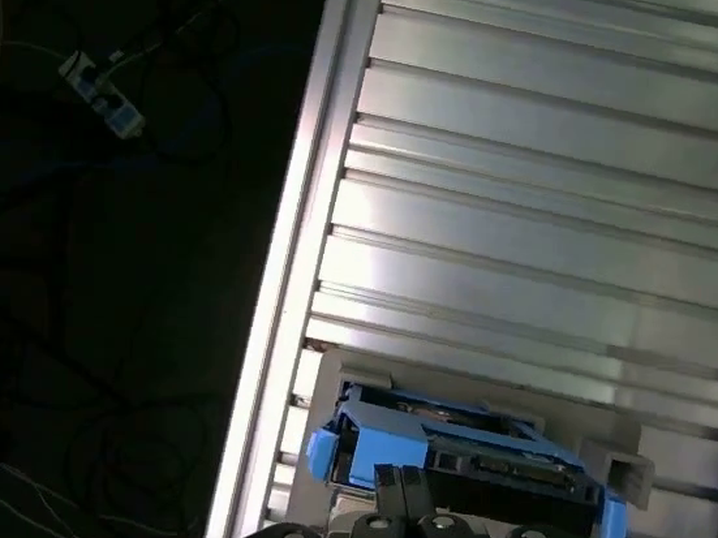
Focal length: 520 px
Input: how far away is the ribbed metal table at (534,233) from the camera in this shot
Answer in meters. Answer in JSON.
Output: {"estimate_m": 0.351}
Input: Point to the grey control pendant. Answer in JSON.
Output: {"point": null}
